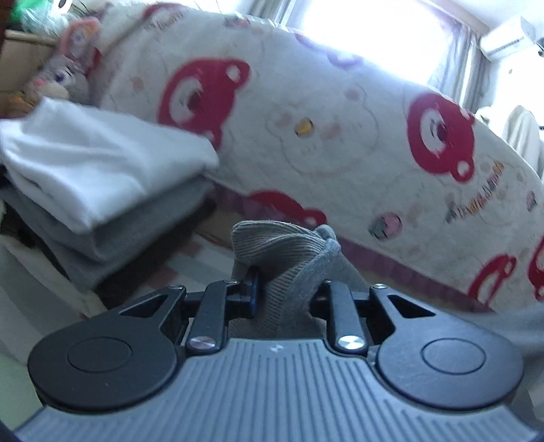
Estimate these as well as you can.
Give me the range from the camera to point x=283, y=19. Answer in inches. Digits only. 63.1
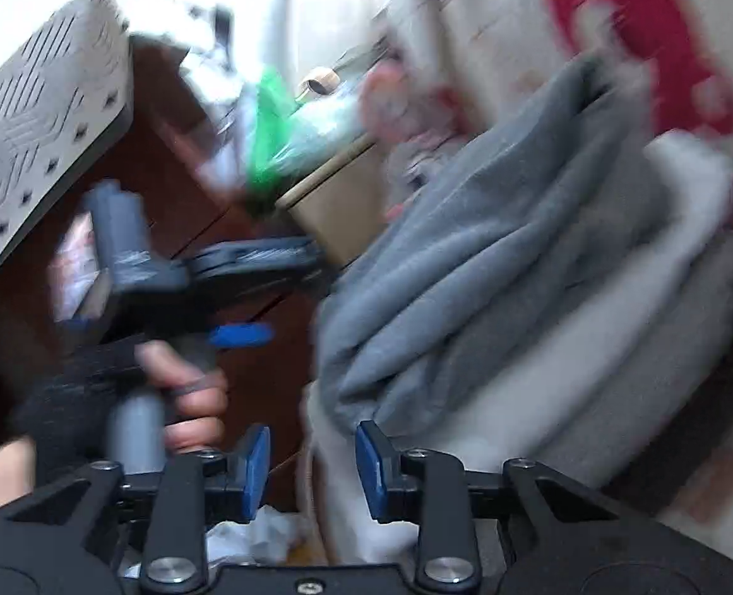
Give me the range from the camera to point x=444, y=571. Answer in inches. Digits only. 2.3
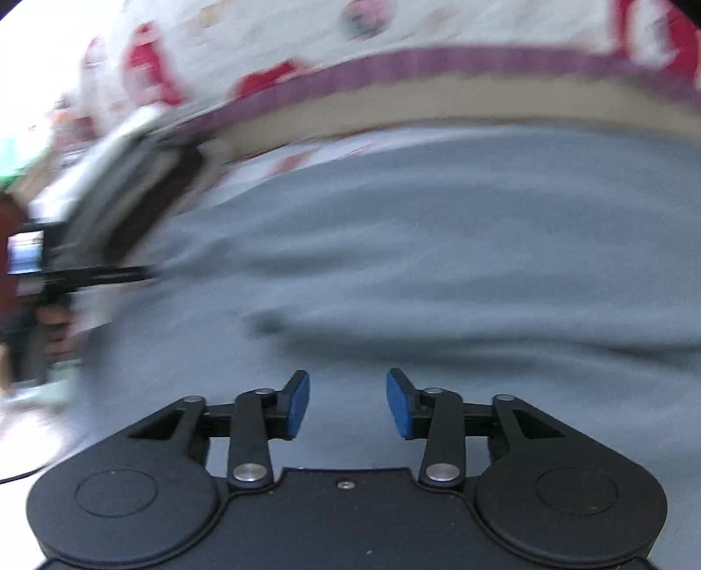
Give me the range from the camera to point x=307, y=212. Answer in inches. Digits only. 14.3
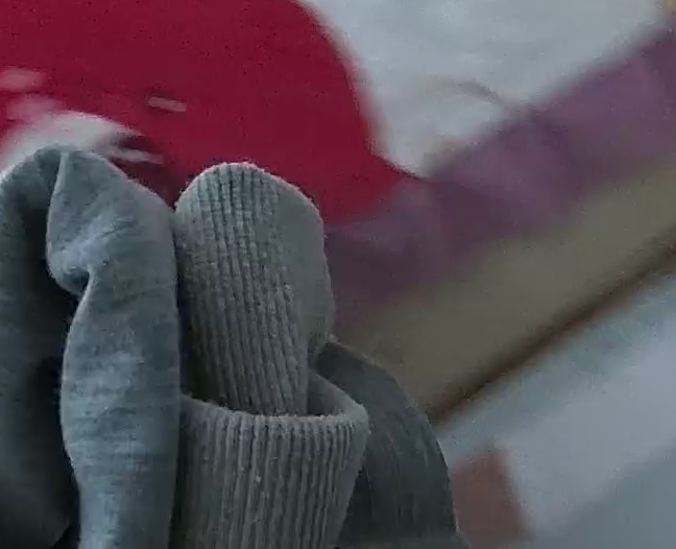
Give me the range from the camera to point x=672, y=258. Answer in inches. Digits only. 14.1
